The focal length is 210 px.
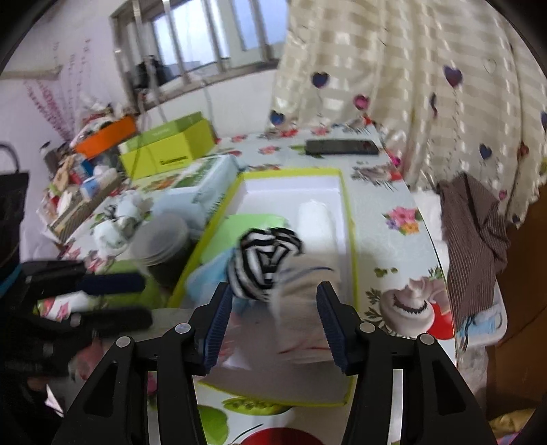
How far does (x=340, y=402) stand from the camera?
93 mm

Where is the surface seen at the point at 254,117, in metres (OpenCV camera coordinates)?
(-0.054, -0.342, 0.556)

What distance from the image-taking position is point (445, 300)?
13.9 centimetres

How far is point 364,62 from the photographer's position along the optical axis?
328 millimetres

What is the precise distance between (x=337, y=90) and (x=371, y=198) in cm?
32.3

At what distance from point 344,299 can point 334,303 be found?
3.17 inches

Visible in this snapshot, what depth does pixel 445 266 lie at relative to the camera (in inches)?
12.84

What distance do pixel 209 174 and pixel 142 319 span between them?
21.6 centimetres

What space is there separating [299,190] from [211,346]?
27.0 cm

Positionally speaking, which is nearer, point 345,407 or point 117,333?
point 117,333

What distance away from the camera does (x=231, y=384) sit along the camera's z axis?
130 millimetres

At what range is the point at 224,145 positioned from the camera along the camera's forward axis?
0.57 meters

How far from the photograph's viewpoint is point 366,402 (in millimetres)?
41

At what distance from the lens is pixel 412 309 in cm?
14.9

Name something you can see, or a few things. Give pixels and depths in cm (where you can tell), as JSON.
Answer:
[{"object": "shallow lime-rimmed white box", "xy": [291, 185], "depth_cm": 31.3}, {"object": "white roll", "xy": [315, 219], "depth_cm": 21.6}, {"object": "rolled black-and-white striped sock", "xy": [260, 264], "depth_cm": 15.9}, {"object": "pale beige sock", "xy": [301, 308]}]

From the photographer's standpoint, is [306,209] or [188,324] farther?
[306,209]

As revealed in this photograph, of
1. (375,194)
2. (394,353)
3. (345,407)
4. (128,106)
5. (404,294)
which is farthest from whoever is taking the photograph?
(128,106)

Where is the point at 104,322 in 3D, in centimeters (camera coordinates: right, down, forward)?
(-9.3, 5.0, 8.0)
